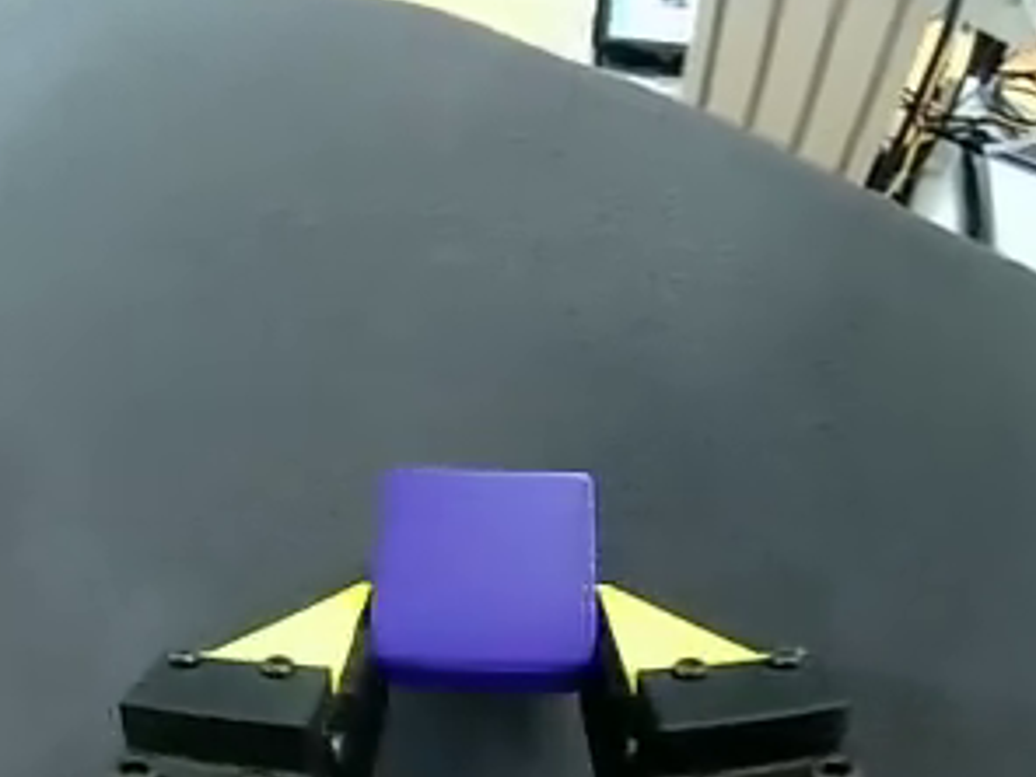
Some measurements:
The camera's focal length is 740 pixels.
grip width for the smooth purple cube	30 mm
